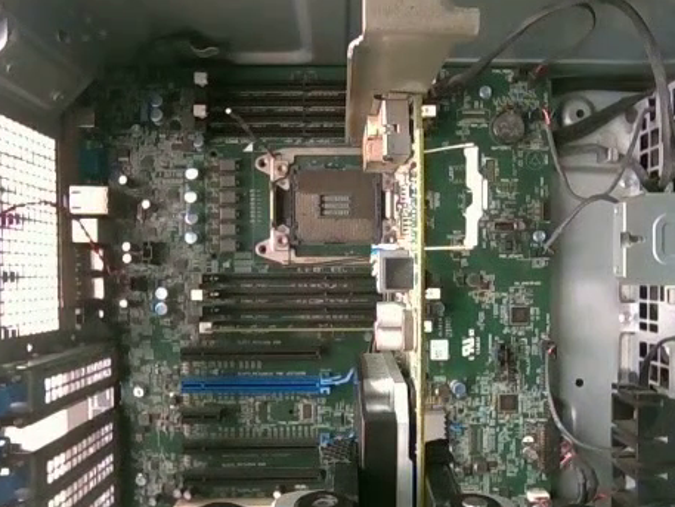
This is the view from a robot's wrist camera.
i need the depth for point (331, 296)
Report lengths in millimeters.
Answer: I'd say 380 millimeters.
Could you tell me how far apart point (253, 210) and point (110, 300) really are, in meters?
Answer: 0.110 meters
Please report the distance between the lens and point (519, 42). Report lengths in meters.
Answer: Depth: 0.353 meters.
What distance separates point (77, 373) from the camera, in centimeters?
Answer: Point (77, 373) sits about 32.5 centimeters away.
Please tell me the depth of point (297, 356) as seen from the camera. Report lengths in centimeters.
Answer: 37.5 centimeters or so.
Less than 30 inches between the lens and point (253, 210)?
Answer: yes
